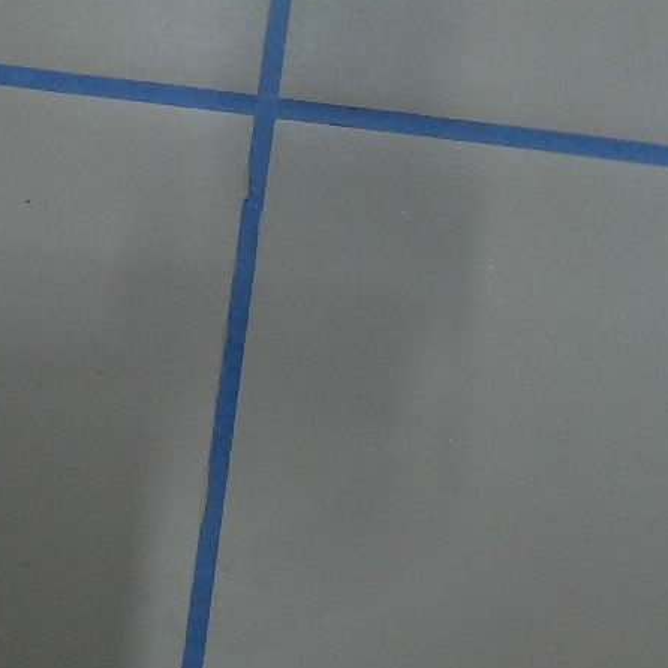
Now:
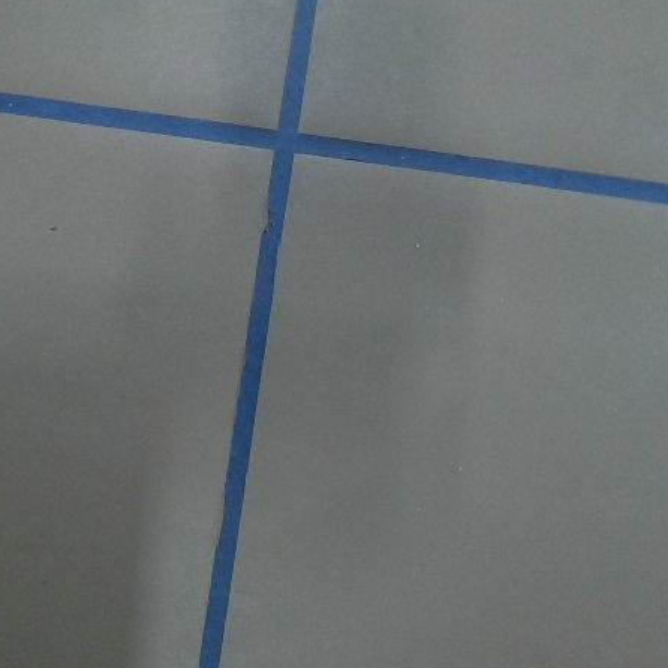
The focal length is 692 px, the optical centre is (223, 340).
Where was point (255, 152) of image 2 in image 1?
[234, 118]
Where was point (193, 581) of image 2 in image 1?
[178, 561]
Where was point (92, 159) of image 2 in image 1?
[66, 129]
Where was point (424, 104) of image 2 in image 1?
[409, 66]
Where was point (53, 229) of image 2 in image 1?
[27, 202]
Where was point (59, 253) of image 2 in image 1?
[34, 227]
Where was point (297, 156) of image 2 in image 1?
[278, 122]
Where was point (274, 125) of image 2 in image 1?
[254, 90]
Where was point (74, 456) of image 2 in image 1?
[53, 435]
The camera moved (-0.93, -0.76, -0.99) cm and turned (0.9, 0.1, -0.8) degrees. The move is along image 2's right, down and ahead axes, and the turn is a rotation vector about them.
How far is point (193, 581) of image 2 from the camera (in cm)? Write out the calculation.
Match in image 1: (178, 561)
Lens distortion: small
With the camera's turn undone = (178, 561) rotated by (-0.9, -0.1, 0.8) degrees = (173, 572)
Shift in x = 173 − 193 = -20 px
Pixels from centre = 173 − 223 = -50 px
Depth = (focal length × move right − pixels from centre × move ahead) / shift = (692 × (-0.93) − (-50) × (-0.99)) / (-20) = (-643.56 − 49.5) / (-20) = -693.06 / (-20) = 34.7 cm
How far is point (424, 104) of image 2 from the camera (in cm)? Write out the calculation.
Match in image 1: (409, 66)
Lens distortion: small
With the camera's turn undone = (409, 66) rotated by (-0.9, -0.1, 0.8) degrees = (410, 81)
Shift in y = 81 − 104 = -23 px
Pixels from centre = 81 − 340 = -259 px
Depth = (focal length × move down − pixels from centre × move ahead) / shift = (692 × (-0.76) − (-259) × (-0.99)) / (-23) = (-525.92 − 256.41) / (-23) = -782.33 / (-23) = 34.0 cm
